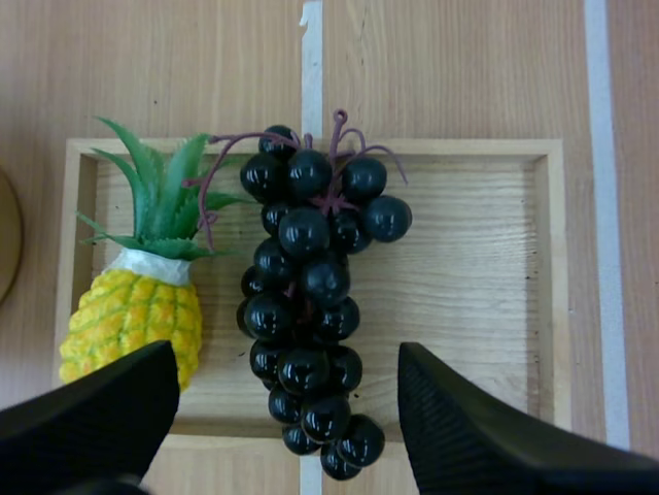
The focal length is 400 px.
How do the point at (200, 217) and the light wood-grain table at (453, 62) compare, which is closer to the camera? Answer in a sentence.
Between the point at (200, 217) and the light wood-grain table at (453, 62), the lens is nearest to the point at (200, 217).
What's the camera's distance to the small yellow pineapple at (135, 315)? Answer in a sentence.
From where the picture was taken, the small yellow pineapple at (135, 315) is about 165 millimeters away.
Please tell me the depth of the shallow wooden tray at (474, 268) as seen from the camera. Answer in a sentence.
The z-distance from the camera to the shallow wooden tray at (474, 268) is 213 millimeters.
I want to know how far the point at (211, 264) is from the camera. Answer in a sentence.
The camera's distance to the point at (211, 264) comes out to 221 millimeters.
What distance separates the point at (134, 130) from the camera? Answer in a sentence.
The z-distance from the camera to the point at (134, 130) is 237 millimeters.
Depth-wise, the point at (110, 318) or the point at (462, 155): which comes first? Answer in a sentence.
Weighing the point at (110, 318) against the point at (462, 155) for camera distance, the nearer is the point at (110, 318).
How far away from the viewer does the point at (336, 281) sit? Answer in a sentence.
The camera's distance to the point at (336, 281) comes out to 161 millimeters.
